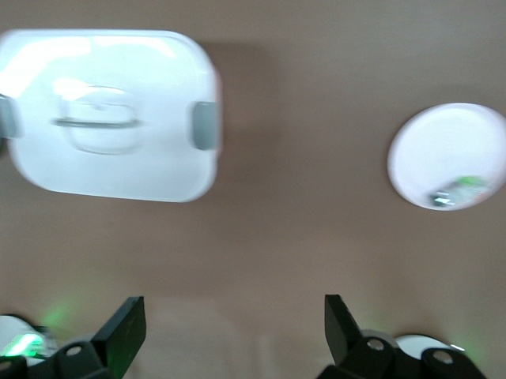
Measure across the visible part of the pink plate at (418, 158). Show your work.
Real size ≈ 18.4 cm
Opposite edges: (446, 104), (446, 211)
Size in pixels = 211 − 104 = 107 px
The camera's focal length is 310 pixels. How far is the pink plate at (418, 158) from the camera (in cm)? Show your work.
Distance = focal length × real size ÷ size in pixels = 310 × 18.4 ÷ 107 = 53.3 cm
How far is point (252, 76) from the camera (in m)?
0.539
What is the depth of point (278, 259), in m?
0.652
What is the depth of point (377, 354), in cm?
9.9
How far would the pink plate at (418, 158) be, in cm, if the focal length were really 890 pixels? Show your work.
Distance = focal length × real size ÷ size in pixels = 890 × 18.4 ÷ 107 = 153.0 cm
